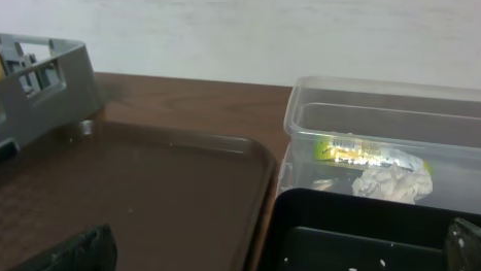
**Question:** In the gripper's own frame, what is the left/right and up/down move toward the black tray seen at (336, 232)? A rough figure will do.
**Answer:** right 0.06 m, down 0.15 m

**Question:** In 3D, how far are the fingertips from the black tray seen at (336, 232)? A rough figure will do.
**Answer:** 0.24 m

